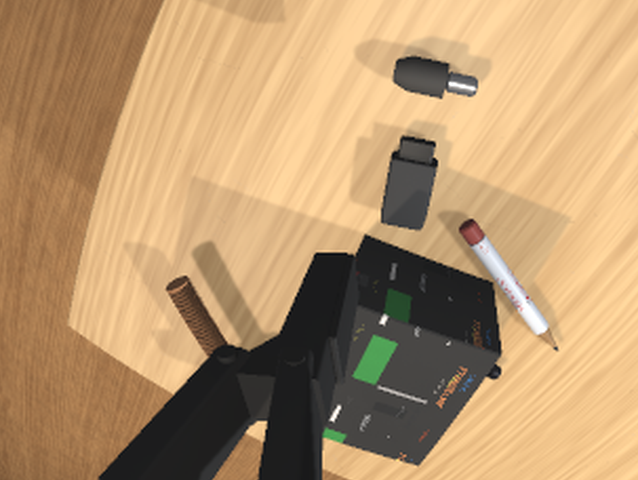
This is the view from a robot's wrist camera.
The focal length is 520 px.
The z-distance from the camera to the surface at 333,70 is 23.0 cm.
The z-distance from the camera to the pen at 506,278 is 25.3 cm.
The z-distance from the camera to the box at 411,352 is 22.6 cm.
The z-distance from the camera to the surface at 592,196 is 23.0 cm.
